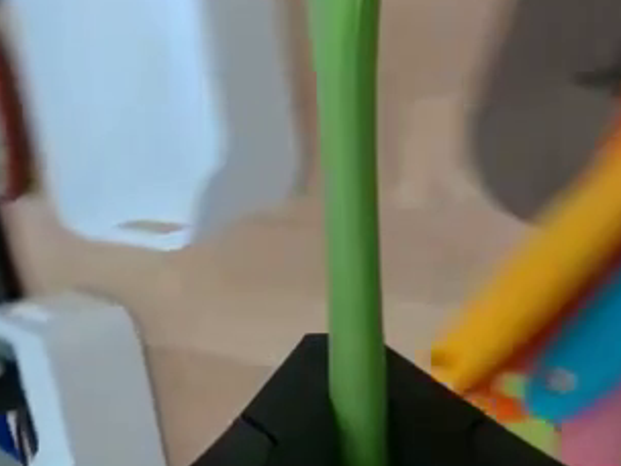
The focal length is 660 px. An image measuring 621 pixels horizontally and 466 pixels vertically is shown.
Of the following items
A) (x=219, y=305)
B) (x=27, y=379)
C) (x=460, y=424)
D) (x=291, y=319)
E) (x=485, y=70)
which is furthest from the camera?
(x=27, y=379)

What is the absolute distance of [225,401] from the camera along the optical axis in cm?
46.5

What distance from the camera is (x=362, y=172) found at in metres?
0.084

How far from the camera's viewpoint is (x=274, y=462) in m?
0.063

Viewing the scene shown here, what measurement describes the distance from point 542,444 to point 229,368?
0.742 feet

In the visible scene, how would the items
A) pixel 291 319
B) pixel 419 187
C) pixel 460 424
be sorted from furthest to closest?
pixel 291 319, pixel 419 187, pixel 460 424

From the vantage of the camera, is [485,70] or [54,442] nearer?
[485,70]

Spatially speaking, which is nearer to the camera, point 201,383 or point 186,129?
point 186,129

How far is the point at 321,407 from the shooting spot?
7.7cm

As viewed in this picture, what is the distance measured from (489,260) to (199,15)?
0.164 meters

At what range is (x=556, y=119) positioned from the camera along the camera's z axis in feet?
0.834

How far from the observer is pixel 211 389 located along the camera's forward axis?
473mm

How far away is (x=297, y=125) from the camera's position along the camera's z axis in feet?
1.119

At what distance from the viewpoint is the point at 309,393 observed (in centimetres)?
8.1

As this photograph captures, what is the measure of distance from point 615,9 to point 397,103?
0.317 ft

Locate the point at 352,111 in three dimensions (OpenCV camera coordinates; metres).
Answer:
(0.005, -0.015, 0.085)

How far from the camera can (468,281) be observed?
0.299m

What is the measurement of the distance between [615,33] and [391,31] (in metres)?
0.093

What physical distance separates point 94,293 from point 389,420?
0.523 m

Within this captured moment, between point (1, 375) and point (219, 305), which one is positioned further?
point (1, 375)

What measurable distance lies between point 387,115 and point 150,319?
11.17 inches

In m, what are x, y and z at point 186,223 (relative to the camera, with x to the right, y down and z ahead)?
(-0.059, -0.004, 0.310)

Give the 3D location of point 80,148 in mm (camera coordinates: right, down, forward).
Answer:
(-136, -50, 386)
